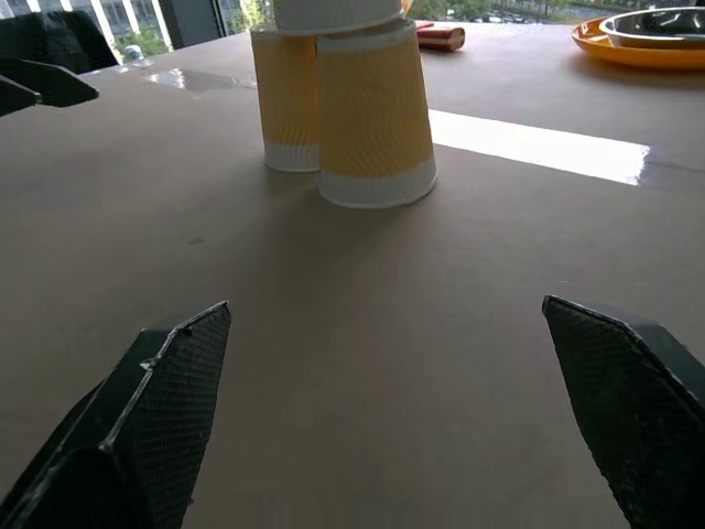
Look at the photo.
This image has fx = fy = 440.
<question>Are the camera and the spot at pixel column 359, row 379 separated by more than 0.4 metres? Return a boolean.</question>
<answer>False</answer>
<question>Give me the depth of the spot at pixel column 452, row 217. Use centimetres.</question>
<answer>24.5 centimetres.</answer>
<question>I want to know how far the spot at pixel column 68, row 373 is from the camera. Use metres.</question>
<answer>0.182 metres.</answer>
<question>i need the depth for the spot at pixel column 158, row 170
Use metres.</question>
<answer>0.355 metres.</answer>
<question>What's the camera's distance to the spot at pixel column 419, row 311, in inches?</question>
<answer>7.3 inches.</answer>
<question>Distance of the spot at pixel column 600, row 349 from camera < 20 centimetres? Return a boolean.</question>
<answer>True</answer>
